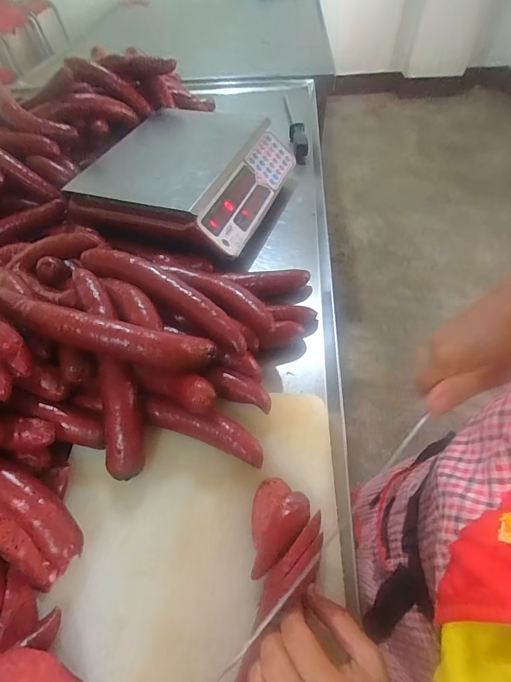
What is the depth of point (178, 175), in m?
0.638
